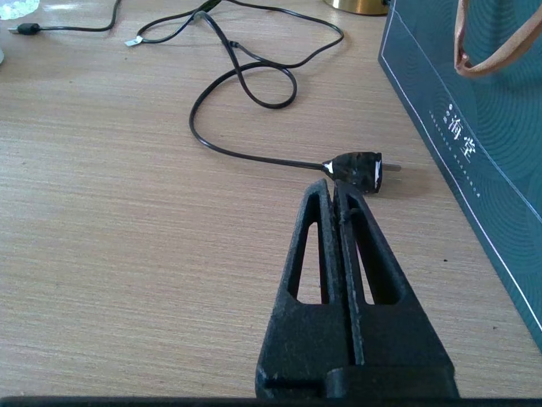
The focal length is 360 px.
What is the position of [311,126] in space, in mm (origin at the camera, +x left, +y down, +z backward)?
(-37, -68, -321)

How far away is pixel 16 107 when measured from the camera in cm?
35.3

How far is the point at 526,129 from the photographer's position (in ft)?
0.624

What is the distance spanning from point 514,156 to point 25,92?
419 millimetres

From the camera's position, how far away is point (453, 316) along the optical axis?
0.221m

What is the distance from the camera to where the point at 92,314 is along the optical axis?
9.17 inches

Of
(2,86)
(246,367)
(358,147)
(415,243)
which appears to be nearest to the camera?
(246,367)

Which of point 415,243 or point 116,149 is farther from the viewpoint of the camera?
point 116,149

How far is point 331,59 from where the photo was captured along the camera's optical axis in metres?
0.378

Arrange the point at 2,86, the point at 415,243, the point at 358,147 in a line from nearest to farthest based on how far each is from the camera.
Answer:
1. the point at 415,243
2. the point at 358,147
3. the point at 2,86

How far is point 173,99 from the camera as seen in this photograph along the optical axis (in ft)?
1.147

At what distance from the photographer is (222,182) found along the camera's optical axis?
288 millimetres

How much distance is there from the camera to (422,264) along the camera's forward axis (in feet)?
0.795

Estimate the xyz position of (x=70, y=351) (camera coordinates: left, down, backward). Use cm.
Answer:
(11.6, 8.6, -22.0)

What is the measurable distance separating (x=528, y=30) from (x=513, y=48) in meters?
0.010

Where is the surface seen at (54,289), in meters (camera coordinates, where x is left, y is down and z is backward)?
(0.139, 0.055, -0.244)

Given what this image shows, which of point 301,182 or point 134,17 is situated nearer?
point 301,182

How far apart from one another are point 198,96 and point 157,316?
21.0 centimetres

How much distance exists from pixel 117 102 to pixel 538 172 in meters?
0.341

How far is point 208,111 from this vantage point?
1.111 ft

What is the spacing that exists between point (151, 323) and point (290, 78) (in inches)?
10.07

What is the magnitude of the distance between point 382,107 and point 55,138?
29.1cm

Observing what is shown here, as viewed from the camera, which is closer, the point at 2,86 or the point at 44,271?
the point at 44,271
